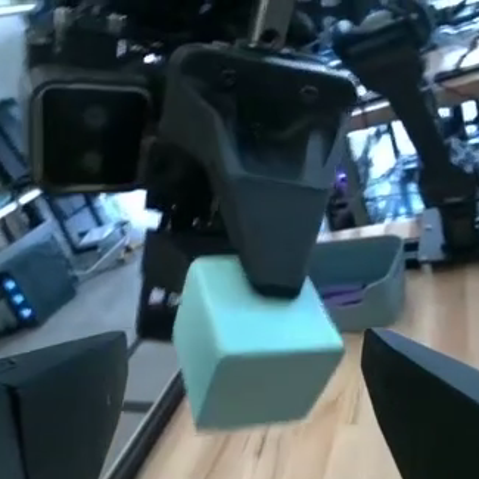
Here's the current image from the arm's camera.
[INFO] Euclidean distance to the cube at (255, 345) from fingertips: 0.3 centimeters
